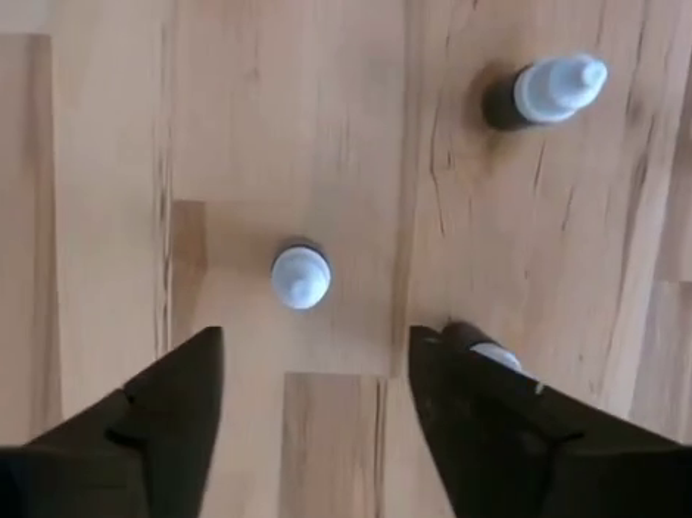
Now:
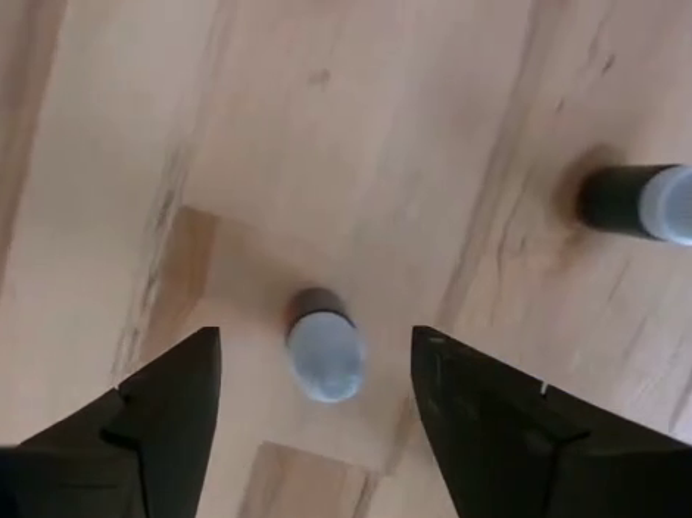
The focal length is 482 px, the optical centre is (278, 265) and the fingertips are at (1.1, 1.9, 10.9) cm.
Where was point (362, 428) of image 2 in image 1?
[364, 343]
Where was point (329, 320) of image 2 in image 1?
[301, 254]
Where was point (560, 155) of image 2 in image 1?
[460, 79]
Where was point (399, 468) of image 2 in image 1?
[402, 369]
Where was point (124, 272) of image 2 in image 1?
[143, 265]
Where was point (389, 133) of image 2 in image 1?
[317, 103]
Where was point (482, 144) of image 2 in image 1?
[395, 90]
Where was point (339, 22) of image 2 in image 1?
[257, 29]
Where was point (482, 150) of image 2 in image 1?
[395, 94]
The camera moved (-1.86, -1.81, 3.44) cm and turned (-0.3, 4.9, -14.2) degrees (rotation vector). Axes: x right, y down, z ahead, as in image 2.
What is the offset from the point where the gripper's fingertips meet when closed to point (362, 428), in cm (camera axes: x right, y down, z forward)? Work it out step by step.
In image 1: (364, 343)
Lens distortion: small
With the camera's turn undone = (364, 343) rotated by (0.3, -4.9, 14.2) degrees = (301, 353)
Shift in y = 353 - 428 = -75 px
Pixels from centre = 353 - 265 = 88 px
Depth = (focal length * move down - pixels from centre * move ahead) / shift = (482 * (-1.81) - 88 * 3.44) / (-75) = (-872.42 - 302.72) / (-75) = -1175.14 / (-75) = 15.7 cm
Right of the camera = (x - centre x) * depth / focal length = (362 - 278) * 15.7 / 482 = 2.7 cm
Down from the camera = (y - centre y) * depth / focal length = (428 - 265) * 15.7 / 482 = 5.3 cm
Offset = (right, down, depth) - fingertips = (2.7, 5.3, 15.7) - (1.1, 1.9, 10.9) = (1.6, 3.4, 4.8) cm
Between the fingers? no
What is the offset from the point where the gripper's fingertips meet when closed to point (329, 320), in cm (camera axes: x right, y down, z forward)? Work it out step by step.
In image 1: (301, 254)
Lens distortion: small
With the camera's turn undone = (301, 254) rotated by (0.3, -4.9, 14.2) degrees = (262, 252)
Shift in y = 252 - 320 = -68 px
Pixels from centre = 252 - 265 = -13 px
Depth = (focal length * move down - pixels from centre * move ahead) / shift = (482 * (-1.81) - (-13) * 3.44) / (-68) = (-872.42 - (-44.72)) / (-68) = -827.7 / (-68) = 12.2 cm
Right of the camera = (x - centre x) * depth / focal length = (329 - 278) * 12.2 / 482 = 1.3 cm
Down from the camera = (y - centre y) * depth / focal length = (320 - 265) * 12.2 / 482 = 1.4 cm
Offset = (right, down, depth) - fingertips = (1.3, 1.4, 12.2) - (1.1, 1.9, 10.9) = (0.2, -0.5, 1.3) cm
Between the fingers? maybe
